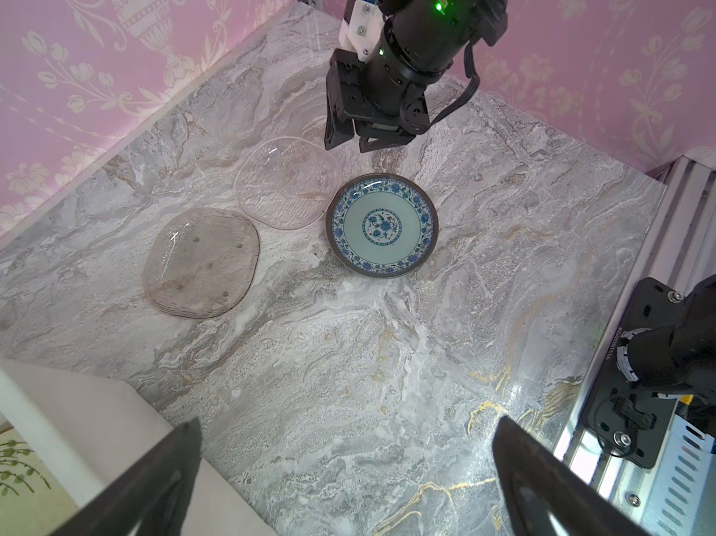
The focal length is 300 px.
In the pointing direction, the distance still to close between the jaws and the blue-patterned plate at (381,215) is 14 in.
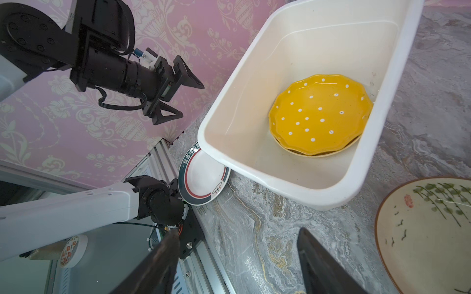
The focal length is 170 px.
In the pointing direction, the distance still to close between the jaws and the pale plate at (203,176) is 12 in.
